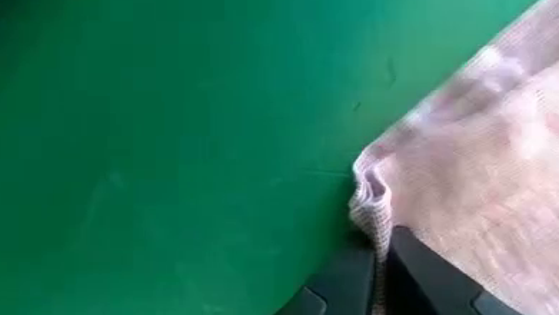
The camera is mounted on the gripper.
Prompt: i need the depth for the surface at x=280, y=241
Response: ~0.114 m

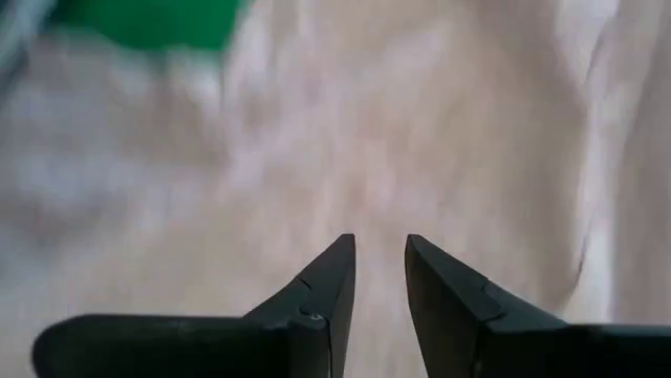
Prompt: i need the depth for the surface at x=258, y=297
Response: ~0.188 m

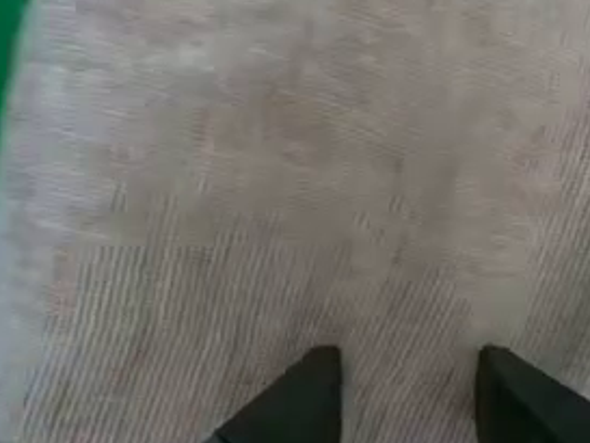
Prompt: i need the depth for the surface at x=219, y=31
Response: ~0.112 m

